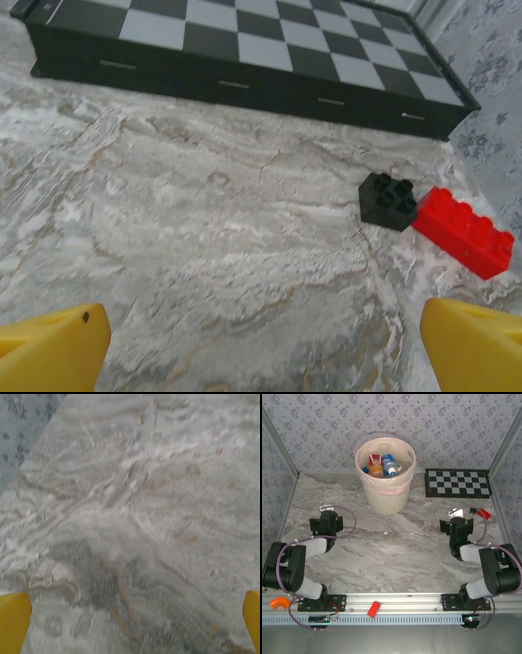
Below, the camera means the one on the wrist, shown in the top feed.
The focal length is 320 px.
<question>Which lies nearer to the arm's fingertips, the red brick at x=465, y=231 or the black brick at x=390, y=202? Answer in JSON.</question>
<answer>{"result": "black brick"}</answer>
